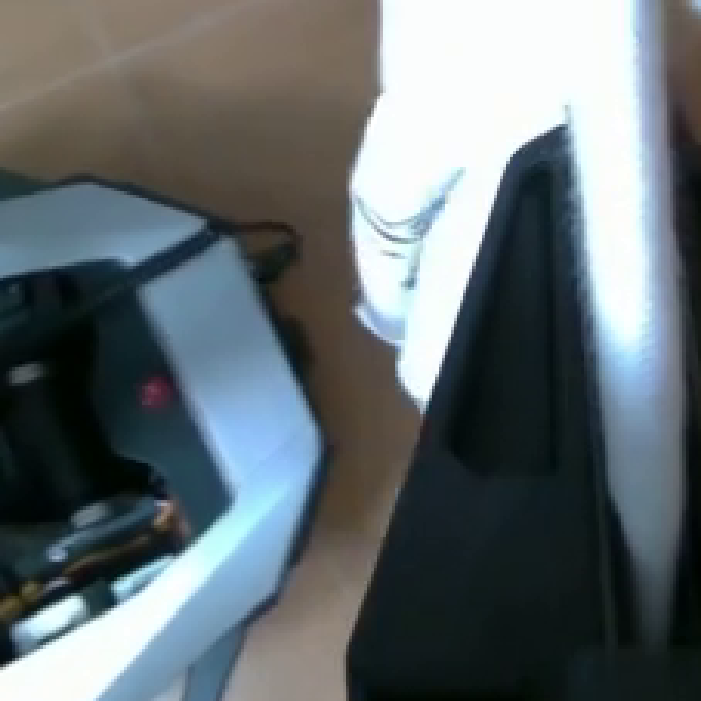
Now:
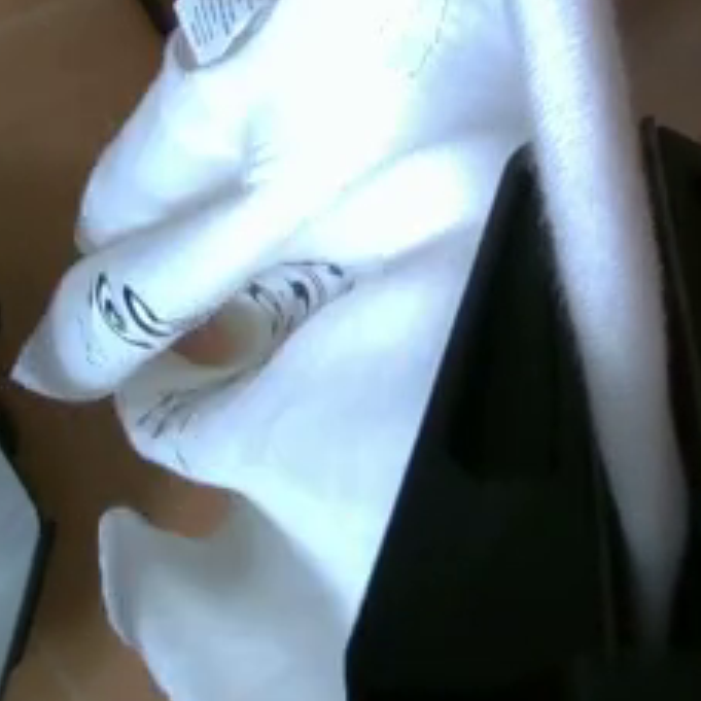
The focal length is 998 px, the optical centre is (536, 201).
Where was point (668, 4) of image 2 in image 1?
out of view
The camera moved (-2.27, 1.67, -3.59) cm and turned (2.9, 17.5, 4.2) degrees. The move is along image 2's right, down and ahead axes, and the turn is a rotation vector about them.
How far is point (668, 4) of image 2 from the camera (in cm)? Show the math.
Same point in image 1: out of view, so can't triangulate
Estimated depth ≈ 100.0 cm
